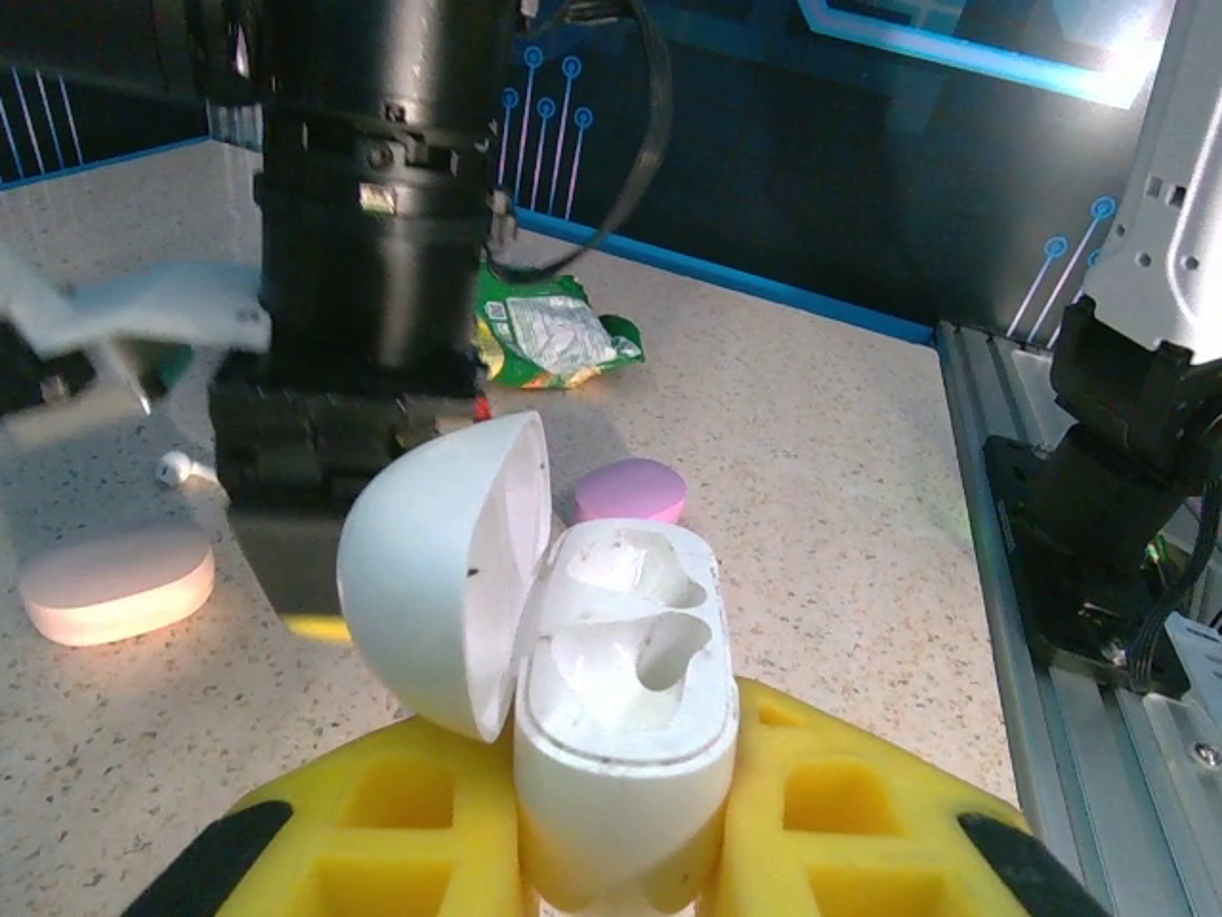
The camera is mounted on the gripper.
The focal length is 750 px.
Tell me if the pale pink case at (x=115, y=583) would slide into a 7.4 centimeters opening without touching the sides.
yes
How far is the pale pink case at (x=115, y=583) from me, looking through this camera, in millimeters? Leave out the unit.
255
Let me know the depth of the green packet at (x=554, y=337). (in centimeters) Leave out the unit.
45.9
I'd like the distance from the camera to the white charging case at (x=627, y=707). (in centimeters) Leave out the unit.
6.3
